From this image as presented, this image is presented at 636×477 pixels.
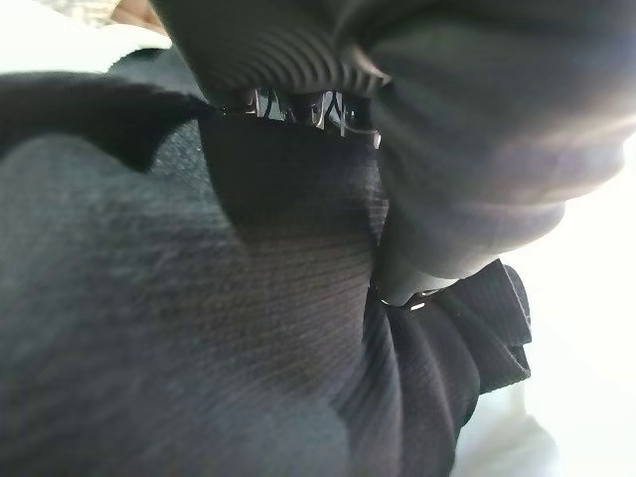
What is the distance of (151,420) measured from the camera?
6.4cm

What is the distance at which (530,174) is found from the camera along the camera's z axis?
0.050 metres

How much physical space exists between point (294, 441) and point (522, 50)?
0.249 feet

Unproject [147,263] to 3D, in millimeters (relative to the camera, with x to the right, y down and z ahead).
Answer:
(-42, 1, 72)

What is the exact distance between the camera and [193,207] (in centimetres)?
6.1

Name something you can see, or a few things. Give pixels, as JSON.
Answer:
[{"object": "dark garment", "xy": [200, 348]}]

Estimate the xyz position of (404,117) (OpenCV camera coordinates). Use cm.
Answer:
(1.4, -2.6, 5.8)

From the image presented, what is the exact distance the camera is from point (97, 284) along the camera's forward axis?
0.065 meters

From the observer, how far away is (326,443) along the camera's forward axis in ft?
0.228

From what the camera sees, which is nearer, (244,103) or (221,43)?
(221,43)

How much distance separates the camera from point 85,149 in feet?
0.170

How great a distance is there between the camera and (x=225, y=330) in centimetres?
7.9

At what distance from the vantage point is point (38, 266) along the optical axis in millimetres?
60

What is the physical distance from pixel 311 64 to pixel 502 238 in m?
0.054

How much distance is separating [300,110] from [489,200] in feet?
0.191

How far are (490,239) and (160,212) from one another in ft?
0.212

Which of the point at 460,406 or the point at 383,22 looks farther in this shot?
the point at 460,406
